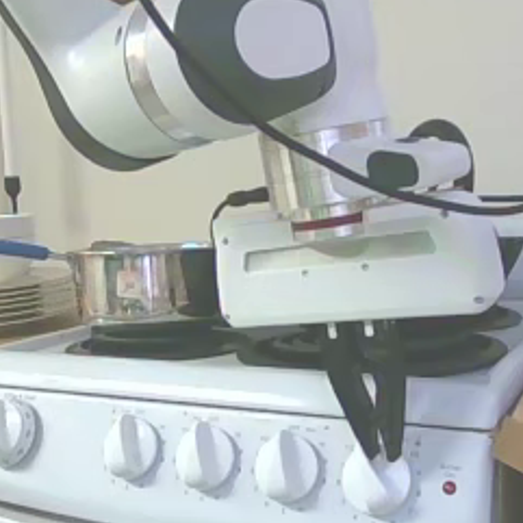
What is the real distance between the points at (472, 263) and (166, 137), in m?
0.193
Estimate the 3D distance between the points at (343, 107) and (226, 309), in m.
0.173
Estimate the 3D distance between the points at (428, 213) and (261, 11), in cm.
15.3
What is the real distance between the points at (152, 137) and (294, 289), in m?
0.147
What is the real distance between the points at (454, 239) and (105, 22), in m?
0.245
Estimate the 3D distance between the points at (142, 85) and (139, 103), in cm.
1.2
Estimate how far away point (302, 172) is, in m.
0.530
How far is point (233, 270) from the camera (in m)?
0.608
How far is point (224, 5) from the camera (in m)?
0.447
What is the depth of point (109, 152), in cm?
54.5
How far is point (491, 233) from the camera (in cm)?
52.0
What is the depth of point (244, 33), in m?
0.451
